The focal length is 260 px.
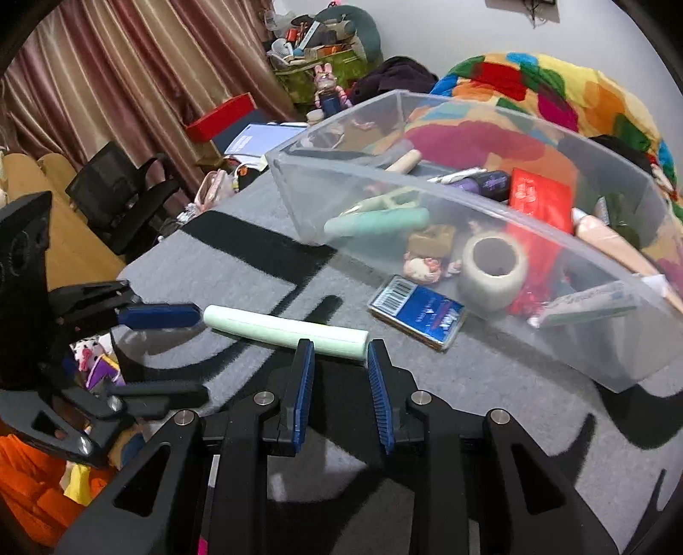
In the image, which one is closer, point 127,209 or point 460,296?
point 460,296

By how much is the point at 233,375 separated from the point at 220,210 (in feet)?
0.615

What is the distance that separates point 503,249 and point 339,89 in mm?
1153

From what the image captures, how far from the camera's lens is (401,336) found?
0.135 m

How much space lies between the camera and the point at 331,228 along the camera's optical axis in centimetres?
16.1

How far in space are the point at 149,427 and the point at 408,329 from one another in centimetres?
16.9

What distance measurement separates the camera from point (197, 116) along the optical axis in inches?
49.77

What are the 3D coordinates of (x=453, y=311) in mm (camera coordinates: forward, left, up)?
(127, -61, -14)

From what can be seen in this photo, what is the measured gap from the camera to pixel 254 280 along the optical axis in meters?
0.184

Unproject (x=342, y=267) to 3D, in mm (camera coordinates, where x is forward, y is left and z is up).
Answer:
(172, -5, 10)

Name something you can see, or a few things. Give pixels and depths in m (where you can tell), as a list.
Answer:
- clear plastic bin [534,299]
- blue packet [420,311]: 0.133 m
- pale green tube [285,331]: 0.138 m

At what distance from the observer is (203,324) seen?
0.169 metres

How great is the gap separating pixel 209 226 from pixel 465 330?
24.1 centimetres

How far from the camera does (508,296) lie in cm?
10.2

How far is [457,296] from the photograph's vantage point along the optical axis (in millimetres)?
128

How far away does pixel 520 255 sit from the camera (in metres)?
0.082

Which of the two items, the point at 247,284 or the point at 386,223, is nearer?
the point at 386,223

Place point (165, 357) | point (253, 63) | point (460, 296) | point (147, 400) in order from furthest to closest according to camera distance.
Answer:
point (253, 63), point (165, 357), point (460, 296), point (147, 400)
